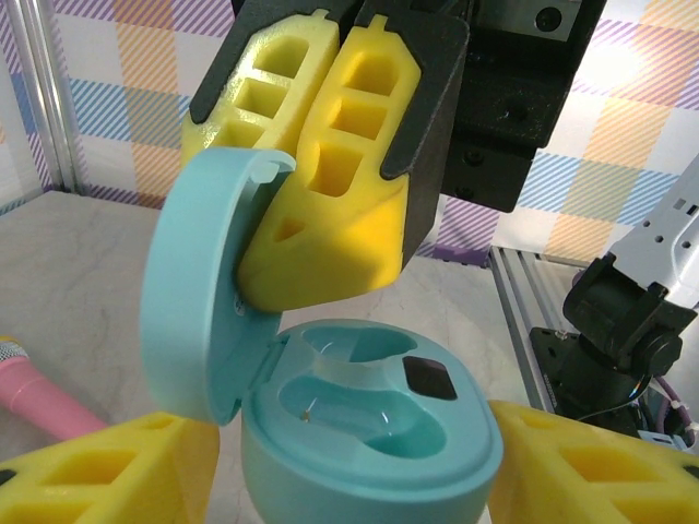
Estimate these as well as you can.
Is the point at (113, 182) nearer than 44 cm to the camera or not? no
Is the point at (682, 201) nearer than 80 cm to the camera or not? yes
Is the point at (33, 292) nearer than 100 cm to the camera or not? yes
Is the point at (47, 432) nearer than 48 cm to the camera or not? yes
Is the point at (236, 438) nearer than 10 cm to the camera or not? no
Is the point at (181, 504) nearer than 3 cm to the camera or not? no
